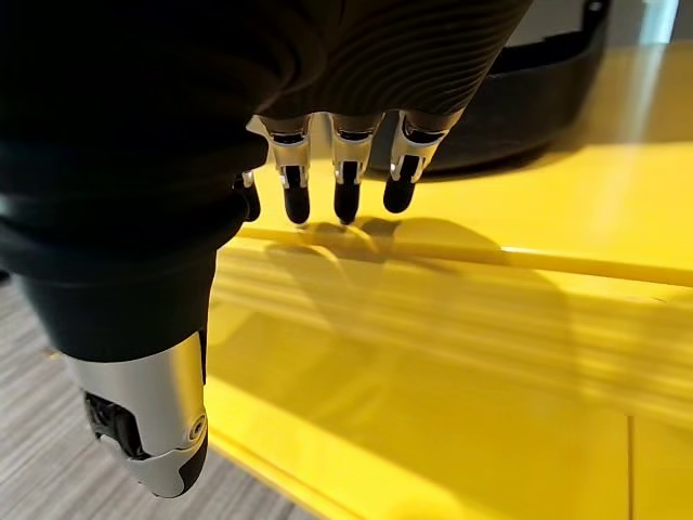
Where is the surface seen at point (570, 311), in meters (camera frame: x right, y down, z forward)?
(0.072, 0.010, 0.102)

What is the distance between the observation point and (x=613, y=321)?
0.096 meters

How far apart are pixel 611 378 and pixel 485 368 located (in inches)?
1.36

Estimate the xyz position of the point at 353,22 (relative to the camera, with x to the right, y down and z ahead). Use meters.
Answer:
(0.004, -0.048, 0.065)

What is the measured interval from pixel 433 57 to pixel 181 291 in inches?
2.97

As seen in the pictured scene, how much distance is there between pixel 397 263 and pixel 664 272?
83mm

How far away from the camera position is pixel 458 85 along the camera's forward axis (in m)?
0.093

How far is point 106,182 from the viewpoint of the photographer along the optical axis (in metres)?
0.044

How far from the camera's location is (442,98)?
0.098 meters

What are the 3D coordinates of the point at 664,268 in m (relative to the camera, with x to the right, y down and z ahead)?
(0.102, -0.003, 0.104)

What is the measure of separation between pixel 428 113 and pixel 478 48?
3.0cm

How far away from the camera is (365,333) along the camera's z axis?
152 mm

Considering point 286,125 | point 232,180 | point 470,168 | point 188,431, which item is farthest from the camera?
point 470,168

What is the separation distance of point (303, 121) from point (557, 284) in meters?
0.104

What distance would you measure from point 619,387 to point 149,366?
12.2 centimetres

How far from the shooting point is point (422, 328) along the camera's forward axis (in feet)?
0.441

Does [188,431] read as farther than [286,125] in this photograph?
No

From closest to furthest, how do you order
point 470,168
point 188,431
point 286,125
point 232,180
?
point 232,180 → point 188,431 → point 286,125 → point 470,168

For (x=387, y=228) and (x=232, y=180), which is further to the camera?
(x=387, y=228)

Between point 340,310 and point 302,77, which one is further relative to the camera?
point 340,310

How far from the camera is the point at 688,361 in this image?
0.287 feet

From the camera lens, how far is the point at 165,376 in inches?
2.74

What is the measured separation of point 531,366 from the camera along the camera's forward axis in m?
0.111
